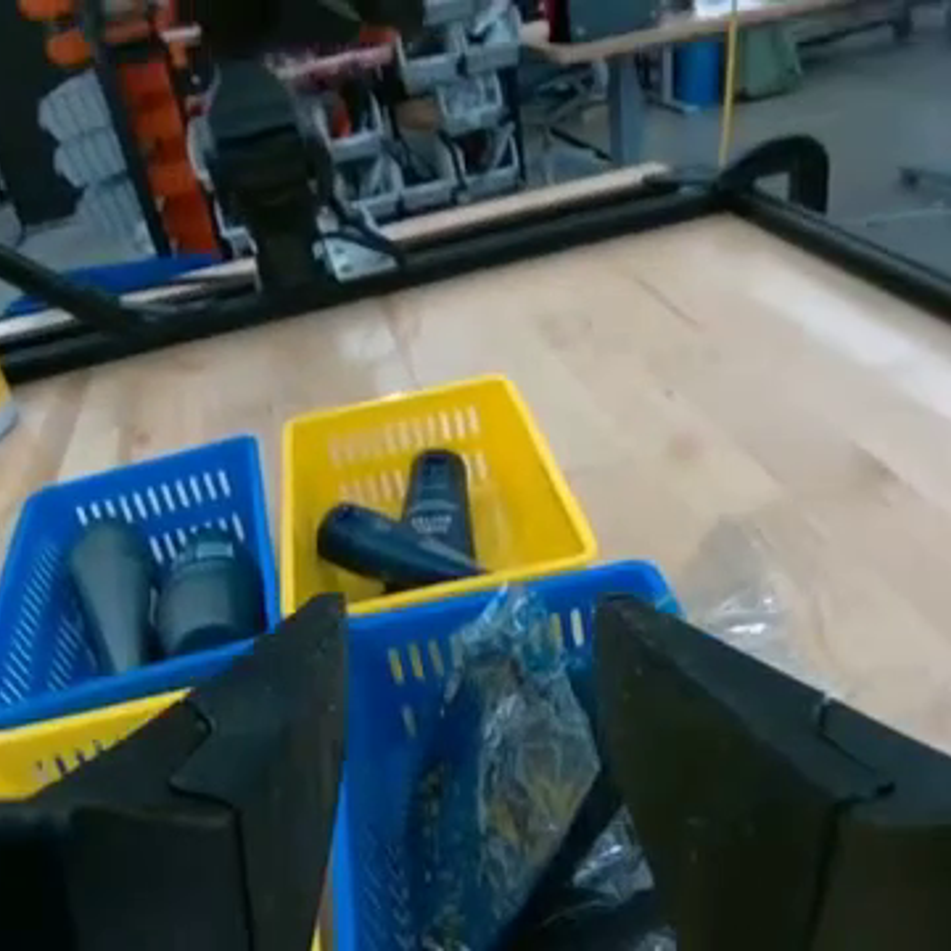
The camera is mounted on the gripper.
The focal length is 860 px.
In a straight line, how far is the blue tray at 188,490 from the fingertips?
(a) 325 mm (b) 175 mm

a

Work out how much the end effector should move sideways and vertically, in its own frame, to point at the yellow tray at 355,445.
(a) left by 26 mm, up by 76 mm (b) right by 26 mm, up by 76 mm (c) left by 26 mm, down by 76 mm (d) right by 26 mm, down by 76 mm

c

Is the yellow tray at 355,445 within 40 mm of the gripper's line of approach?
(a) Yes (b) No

b

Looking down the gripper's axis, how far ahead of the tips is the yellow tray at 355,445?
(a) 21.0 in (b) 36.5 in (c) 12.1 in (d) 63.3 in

c

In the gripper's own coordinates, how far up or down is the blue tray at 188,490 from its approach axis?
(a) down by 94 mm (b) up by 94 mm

a

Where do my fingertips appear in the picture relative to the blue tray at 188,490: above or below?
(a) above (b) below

b

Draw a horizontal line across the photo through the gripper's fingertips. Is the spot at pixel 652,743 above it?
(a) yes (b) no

b

